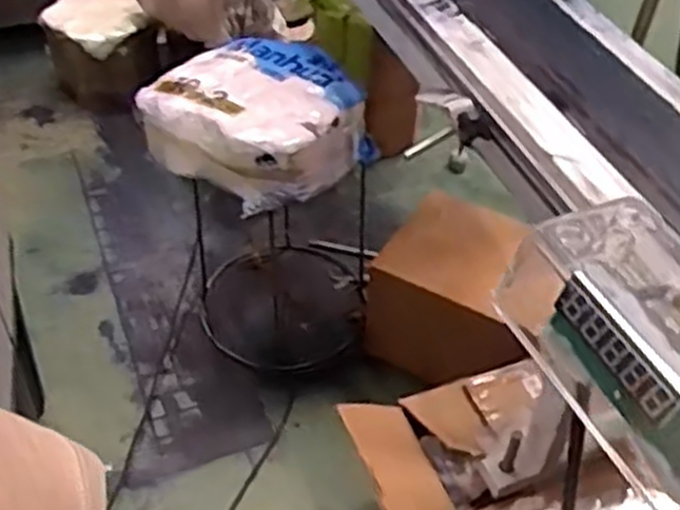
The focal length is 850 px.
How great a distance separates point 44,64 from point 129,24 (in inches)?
11.82

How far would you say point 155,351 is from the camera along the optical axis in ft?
5.656

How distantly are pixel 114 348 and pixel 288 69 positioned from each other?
0.675 metres

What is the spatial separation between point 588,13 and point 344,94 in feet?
1.422

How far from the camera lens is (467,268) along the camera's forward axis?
156.0 cm

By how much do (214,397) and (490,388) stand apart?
55.3cm

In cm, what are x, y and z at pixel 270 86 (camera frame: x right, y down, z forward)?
(-12.0, -28.9, 145.0)

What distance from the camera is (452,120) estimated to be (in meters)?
1.037

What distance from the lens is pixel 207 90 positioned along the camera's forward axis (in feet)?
4.742

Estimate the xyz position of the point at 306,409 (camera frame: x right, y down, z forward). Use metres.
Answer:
(-0.065, 0.297, 1.625)

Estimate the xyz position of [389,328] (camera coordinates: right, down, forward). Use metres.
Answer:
(0.101, 0.149, 1.727)

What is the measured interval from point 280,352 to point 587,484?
2.678 feet

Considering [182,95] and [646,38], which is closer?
[182,95]

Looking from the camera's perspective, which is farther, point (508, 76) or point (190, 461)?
point (190, 461)

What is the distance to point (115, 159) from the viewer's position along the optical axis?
2118mm

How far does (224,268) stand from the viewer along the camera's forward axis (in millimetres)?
1880

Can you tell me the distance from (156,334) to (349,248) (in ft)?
1.591

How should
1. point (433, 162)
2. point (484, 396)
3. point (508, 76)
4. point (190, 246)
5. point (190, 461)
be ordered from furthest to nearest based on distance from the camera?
1. point (433, 162)
2. point (190, 246)
3. point (190, 461)
4. point (484, 396)
5. point (508, 76)

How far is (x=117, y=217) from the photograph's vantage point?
2.002 metres

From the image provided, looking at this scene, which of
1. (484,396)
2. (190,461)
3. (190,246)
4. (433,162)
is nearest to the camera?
(484,396)

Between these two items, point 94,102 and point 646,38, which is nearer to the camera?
point 646,38

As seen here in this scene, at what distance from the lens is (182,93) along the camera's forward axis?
4.730 feet

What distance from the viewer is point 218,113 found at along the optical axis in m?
1.390
